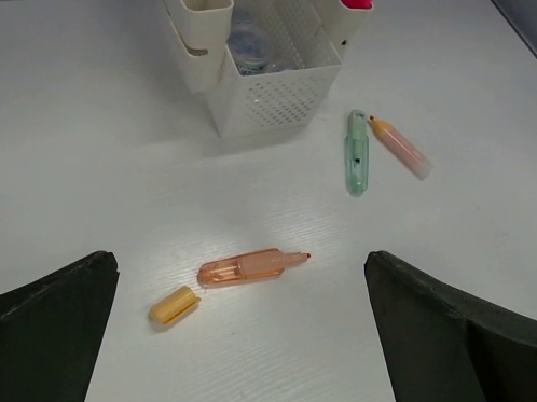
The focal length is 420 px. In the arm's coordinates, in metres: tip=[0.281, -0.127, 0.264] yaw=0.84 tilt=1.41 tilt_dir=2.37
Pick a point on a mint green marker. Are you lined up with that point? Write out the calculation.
Mint green marker: at (357, 137)
Spot straight below the gripper: (184, 372)
Offset right in the image ~ 0.187 m
Offset up in the image ~ 0.274 m
Image right, in the arm's axes = (cos(yaw), sin(yaw)) = (cos(0.84), sin(0.84)) = (0.667, 0.745)
Image up, in the arm's axes = (-sin(yaw), cos(yaw)) = (-0.745, 0.667)
Move = offset right * image right + offset up * image up = 0.187 * (0.667, 0.745) + 0.274 * (-0.745, 0.667) = (-0.079, 0.322) m
Target = tip + move = (0.281, -0.127) + (-0.079, 0.322) = (0.202, 0.195) m
Length of the move = sqrt((-0.079)**2 + 0.322**2) = 0.332 m
Lined up (within 0.02 m)? 0.332 >= 0.02, so no
